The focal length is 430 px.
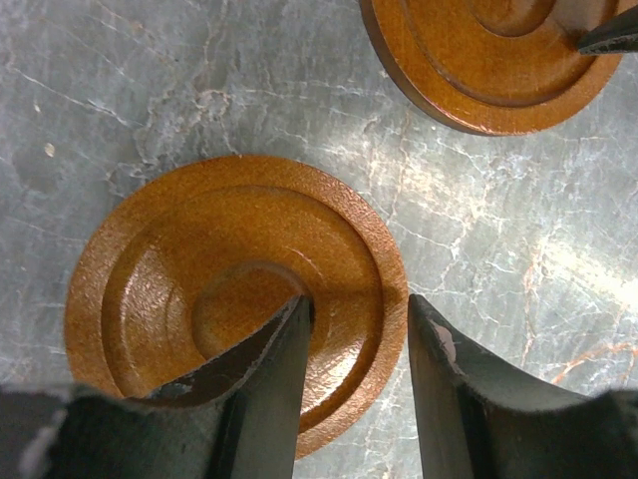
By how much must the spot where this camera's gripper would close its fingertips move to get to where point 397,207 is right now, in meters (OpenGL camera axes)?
(0.016, 0.031, -0.011)

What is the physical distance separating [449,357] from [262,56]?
4.32 inches

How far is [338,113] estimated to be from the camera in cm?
14.9

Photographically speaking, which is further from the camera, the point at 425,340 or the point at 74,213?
the point at 74,213

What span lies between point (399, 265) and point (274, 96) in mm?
72

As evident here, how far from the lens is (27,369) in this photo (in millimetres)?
146

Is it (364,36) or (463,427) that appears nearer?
(463,427)

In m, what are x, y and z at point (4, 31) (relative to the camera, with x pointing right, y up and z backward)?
(-0.086, 0.057, -0.128)

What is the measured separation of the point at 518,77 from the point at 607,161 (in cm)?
6.2

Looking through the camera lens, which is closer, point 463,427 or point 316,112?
point 463,427

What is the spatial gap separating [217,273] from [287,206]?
0.03m

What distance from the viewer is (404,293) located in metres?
0.16

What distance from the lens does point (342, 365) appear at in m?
0.16

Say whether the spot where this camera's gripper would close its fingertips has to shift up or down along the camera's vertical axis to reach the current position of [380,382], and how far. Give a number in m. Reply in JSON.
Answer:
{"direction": "down", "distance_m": 0.034}

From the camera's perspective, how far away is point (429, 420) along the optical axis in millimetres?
90

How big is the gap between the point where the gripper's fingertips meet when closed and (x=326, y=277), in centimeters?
1.2

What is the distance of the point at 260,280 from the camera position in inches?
5.85

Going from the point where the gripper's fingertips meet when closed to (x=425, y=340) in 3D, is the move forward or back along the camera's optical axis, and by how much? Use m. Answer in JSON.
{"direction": "back", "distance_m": 0.053}

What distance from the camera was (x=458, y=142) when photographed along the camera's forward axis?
0.16 meters

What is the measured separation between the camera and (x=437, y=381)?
8.0 centimetres

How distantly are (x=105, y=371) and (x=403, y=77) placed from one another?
0.13 metres

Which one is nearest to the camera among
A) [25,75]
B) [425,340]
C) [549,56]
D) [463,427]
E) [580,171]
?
[463,427]

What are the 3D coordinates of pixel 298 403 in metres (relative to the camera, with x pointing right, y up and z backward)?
(-0.005, -0.042, -0.110)

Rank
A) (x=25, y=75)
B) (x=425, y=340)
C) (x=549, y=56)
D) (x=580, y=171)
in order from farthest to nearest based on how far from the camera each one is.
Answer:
(x=580, y=171) > (x=549, y=56) > (x=25, y=75) > (x=425, y=340)

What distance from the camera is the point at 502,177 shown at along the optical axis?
0.17 m

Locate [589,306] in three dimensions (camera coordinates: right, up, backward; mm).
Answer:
(125, -31, -186)

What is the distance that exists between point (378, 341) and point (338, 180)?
61 millimetres
